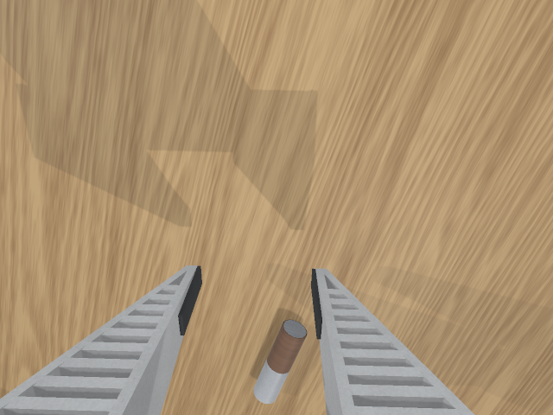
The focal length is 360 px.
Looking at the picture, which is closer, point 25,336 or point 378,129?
point 378,129

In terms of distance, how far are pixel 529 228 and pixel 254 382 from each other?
171 mm

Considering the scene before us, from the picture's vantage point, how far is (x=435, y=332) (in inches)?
7.96

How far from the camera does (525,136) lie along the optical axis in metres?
0.161

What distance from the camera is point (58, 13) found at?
0.147m

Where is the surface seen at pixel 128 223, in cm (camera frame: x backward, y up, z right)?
(-18.2, -0.8, -7.4)

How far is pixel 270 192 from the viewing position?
0.174m

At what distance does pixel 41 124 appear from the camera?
0.540 feet

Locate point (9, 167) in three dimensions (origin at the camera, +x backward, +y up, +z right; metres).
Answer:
(-0.172, 0.019, -0.126)

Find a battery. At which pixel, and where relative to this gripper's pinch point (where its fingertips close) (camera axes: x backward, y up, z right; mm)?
(280, 360), offset (-35, -52, 11)

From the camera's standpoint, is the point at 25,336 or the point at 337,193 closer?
the point at 337,193

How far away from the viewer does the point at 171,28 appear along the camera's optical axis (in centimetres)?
14.9

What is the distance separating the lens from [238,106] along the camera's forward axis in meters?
0.159

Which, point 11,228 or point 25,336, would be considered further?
point 25,336

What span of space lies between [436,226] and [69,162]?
7.01 inches

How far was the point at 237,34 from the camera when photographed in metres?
0.149

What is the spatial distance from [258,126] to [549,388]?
228 millimetres
